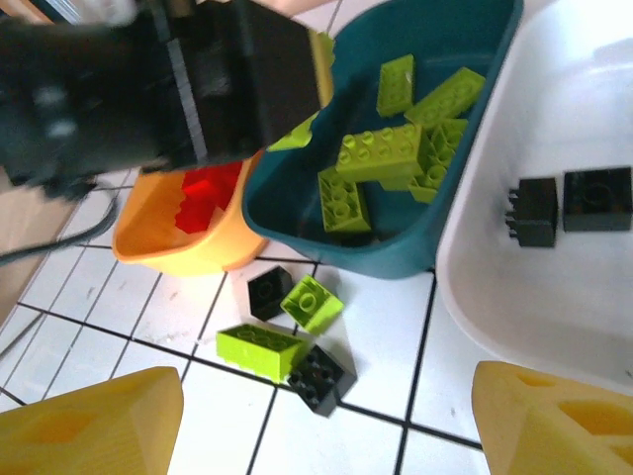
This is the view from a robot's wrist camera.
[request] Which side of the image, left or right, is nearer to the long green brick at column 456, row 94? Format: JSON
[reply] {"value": "right"}
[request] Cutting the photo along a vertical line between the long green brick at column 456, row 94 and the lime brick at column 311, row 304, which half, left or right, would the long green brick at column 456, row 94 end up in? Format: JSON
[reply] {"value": "right"}
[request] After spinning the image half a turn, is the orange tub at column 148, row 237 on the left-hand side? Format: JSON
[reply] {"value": "no"}
